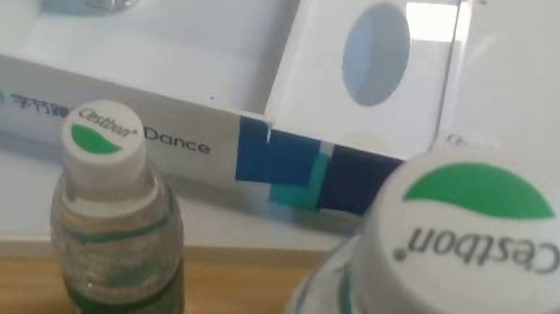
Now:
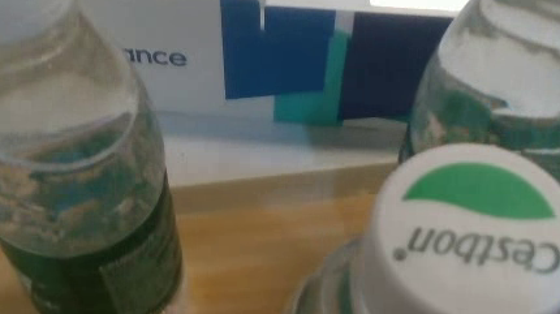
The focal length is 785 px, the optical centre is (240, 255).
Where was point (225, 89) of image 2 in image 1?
[236, 173]
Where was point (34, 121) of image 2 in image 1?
[108, 229]
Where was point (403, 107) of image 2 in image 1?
[365, 208]
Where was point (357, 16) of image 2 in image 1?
[336, 147]
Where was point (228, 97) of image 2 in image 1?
[237, 178]
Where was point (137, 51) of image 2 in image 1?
[175, 138]
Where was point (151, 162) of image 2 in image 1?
[174, 252]
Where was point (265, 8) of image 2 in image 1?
[271, 130]
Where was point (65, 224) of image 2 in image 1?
[113, 285]
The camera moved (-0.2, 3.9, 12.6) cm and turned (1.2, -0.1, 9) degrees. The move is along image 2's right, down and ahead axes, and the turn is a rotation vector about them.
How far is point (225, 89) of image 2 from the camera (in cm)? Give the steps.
In image 1: (236, 173)
Lens distortion: small
With the camera's turn undone = (236, 173) rotated by (-1.2, 0.1, -9) degrees = (226, 191)
Disparity in y = 191 - 89 = 102 px
Pixels from centre = 191 - 255 = -64 px
Depth = (focal length * move down - pixels from centre * move ahead) / disparity = (785 * 3.9 - (-64) * 12.6) / 102 = (3061.5 - (-806.4)) / 102 = 3867.9 / 102 = 37.9 cm
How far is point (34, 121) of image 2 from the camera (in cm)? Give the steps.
In image 1: (108, 229)
Lens distortion: small
With the camera's turn undone = (108, 229) rotated by (-1.2, 0.1, -9) degrees = (108, 266)
Disparity in y = 266 - 121 = 145 px
Pixels from centre = 266 - 255 = 11 px
Depth = (focal length * move down - pixels from centre * move ahead) / disparity = (785 * 3.9 - 11 * 12.6) / 145 = (3061.5 - 138.6) / 145 = 2922.9 / 145 = 20.2 cm
